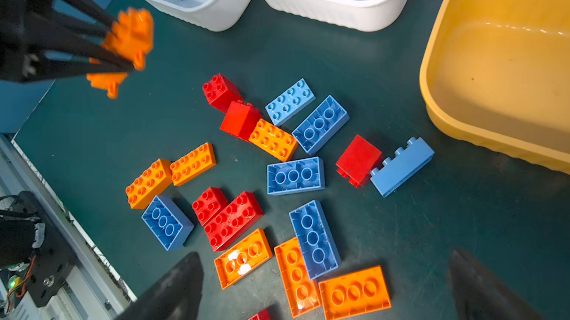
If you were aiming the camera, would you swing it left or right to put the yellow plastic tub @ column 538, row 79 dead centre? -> Right.
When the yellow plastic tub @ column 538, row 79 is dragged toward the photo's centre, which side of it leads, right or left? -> Left.
